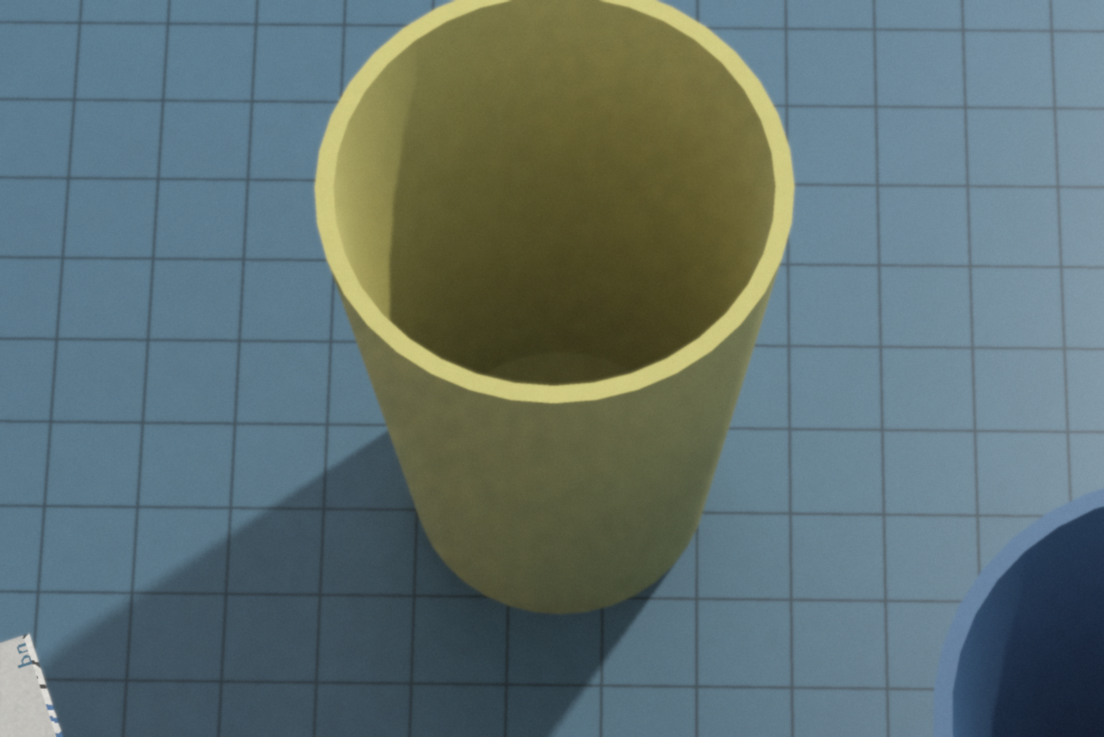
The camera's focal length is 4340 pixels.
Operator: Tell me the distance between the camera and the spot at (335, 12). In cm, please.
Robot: 84.4 centimetres.
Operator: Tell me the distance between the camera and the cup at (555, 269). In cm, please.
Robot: 78.3 centimetres.
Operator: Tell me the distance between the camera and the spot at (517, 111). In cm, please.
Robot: 74.1 centimetres.
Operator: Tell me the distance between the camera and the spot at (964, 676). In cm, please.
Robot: 70.4 centimetres.
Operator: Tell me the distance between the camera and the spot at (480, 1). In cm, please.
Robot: 71.4 centimetres.
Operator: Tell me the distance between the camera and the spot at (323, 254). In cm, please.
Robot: 82.1 centimetres.
